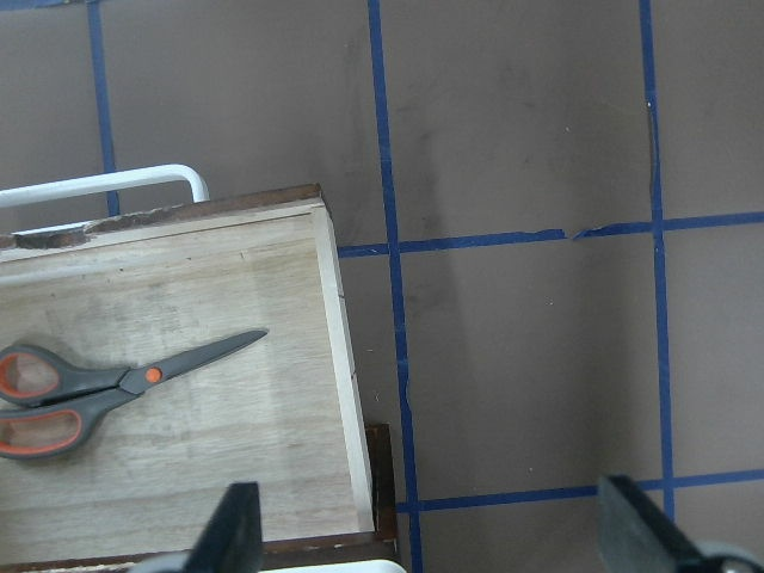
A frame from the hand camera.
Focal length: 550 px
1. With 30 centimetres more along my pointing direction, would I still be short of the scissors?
No
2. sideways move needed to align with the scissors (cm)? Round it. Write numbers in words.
Left: twenty-three centimetres
